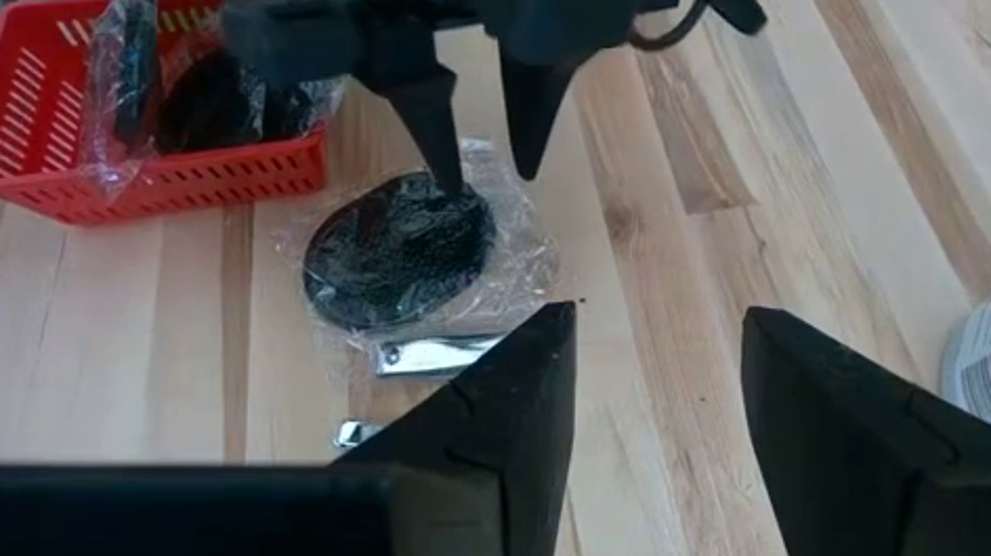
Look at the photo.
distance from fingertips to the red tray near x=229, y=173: 28 centimetres
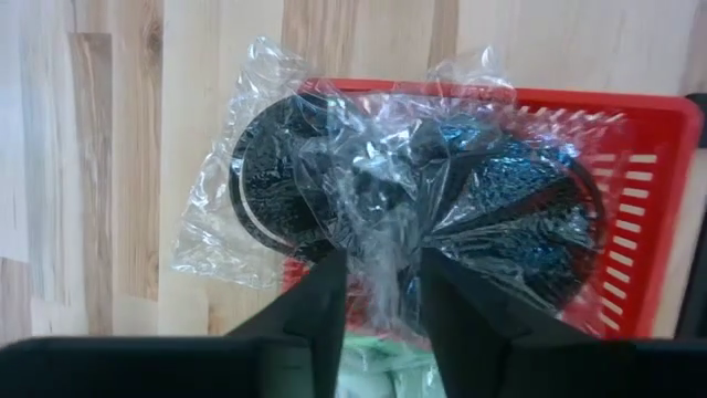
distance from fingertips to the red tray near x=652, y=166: 12 centimetres
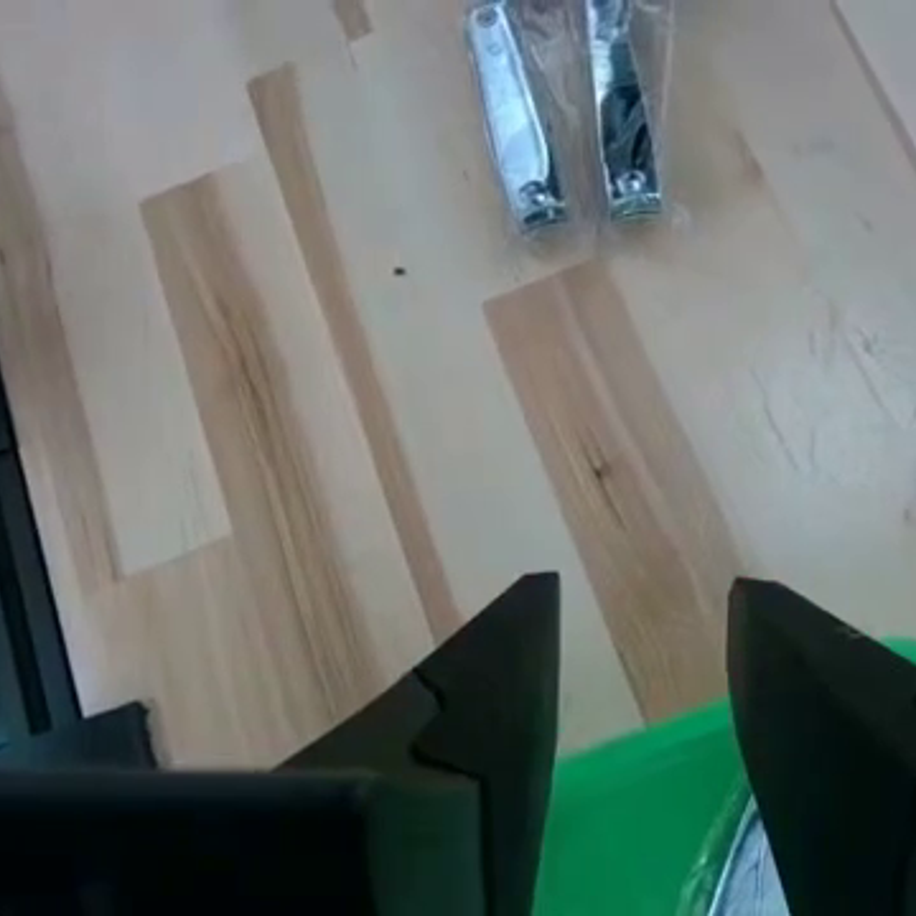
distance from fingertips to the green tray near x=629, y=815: 12 centimetres
